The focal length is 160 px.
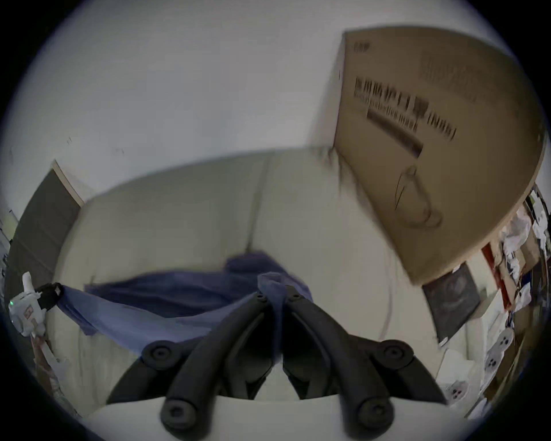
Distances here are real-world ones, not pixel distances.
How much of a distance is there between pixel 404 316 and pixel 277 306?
0.32 m

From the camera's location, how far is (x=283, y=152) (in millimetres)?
572

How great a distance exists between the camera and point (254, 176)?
0.48 meters

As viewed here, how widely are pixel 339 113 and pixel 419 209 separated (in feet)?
1.54

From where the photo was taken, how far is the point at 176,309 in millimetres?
221

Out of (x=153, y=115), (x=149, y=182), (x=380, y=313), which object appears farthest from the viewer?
(x=149, y=182)

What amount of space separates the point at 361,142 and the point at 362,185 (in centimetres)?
13.6

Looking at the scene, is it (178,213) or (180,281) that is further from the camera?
(178,213)

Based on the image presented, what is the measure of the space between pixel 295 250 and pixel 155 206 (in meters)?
0.45

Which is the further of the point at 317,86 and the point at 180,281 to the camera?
the point at 317,86

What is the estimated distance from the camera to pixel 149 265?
304 mm

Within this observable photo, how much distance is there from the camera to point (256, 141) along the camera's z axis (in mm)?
577

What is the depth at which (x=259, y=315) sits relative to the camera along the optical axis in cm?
7.4

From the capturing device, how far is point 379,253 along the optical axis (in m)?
0.31

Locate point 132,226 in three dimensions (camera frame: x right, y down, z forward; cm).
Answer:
(-44.7, 1.7, 38.1)

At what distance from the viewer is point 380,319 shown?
22.4 cm

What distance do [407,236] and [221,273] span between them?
40.9cm

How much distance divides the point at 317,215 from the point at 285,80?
453 mm

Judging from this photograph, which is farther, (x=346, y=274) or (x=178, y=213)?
(x=178, y=213)

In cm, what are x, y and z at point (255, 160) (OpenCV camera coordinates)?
(-7.1, -21.3, 54.4)

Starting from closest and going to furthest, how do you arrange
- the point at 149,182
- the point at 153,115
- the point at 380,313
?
the point at 380,313, the point at 153,115, the point at 149,182

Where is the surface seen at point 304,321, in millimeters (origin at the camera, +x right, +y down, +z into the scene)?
(14, 47, 67)

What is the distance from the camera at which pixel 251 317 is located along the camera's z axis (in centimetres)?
7.1
